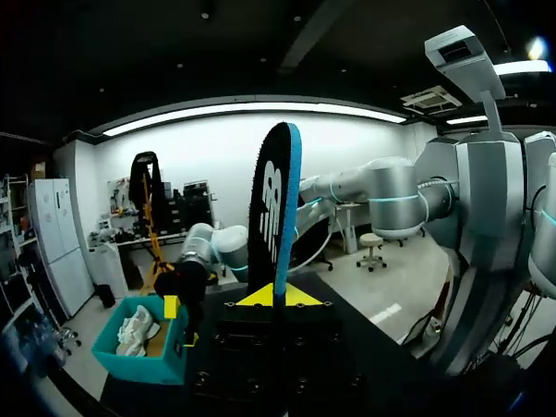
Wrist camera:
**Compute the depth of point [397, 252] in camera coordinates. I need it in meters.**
Estimated at 2.616 m.

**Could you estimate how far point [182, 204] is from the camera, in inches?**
The camera is 99.6 in from point [182, 204].

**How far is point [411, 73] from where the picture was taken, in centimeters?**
Somewhere near 234.8 cm.

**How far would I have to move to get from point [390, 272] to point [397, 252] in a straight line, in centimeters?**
Looks like 64.8 cm.

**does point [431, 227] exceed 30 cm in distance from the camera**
yes

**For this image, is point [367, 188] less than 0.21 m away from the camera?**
no

